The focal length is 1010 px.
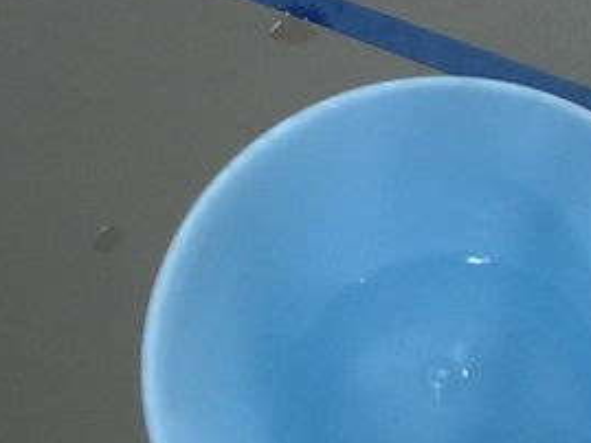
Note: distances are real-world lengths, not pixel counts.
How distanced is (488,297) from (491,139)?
50mm

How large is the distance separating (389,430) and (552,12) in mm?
116

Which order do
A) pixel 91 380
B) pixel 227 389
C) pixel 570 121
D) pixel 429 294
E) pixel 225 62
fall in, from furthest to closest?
pixel 225 62
pixel 91 380
pixel 429 294
pixel 227 389
pixel 570 121

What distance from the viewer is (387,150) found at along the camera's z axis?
15.9cm

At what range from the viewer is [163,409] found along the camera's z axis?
0.134 metres

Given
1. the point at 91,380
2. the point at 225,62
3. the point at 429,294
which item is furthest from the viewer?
the point at 225,62

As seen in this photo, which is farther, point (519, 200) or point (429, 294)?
point (429, 294)

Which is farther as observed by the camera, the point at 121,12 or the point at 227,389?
the point at 121,12

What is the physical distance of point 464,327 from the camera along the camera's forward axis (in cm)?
19.9

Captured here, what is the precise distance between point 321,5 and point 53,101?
0.237 feet

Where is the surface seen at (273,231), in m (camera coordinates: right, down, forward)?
(-0.003, 0.001, 0.164)

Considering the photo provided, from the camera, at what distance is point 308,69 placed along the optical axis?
25.2 centimetres

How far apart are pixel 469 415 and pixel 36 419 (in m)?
0.091

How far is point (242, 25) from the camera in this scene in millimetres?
261

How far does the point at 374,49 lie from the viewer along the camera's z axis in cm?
25.2

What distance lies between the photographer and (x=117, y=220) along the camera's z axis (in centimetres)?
24.2

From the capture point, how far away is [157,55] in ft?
0.857

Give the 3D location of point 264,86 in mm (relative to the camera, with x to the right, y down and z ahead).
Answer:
(-8, -34, 252)

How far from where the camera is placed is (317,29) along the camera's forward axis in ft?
0.845

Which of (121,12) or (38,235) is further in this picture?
(121,12)

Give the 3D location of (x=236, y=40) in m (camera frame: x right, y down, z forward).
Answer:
(-0.015, -0.047, 0.259)

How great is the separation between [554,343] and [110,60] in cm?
13.6
